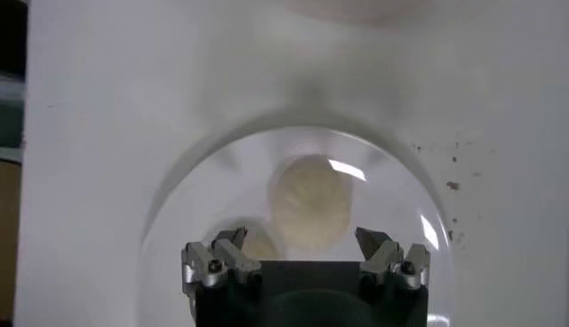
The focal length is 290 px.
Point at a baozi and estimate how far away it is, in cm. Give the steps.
Pixel: (310, 201)
Edges: (311, 155), (311, 249)
Apparent size = 249 - 155 = 94 px
True size ≈ 9.7 cm
Distance = focal length * true size / apparent size = 290 * 9.7 / 94 = 29.9 cm
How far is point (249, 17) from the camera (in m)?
0.29
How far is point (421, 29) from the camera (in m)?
0.31
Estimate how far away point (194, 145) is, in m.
0.29
